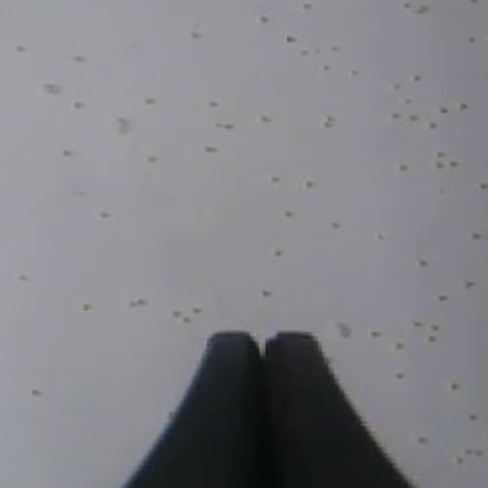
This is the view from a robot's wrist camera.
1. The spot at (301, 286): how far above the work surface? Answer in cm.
~0.0 cm
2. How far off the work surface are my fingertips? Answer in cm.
~17.0 cm
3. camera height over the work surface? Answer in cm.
~29.0 cm
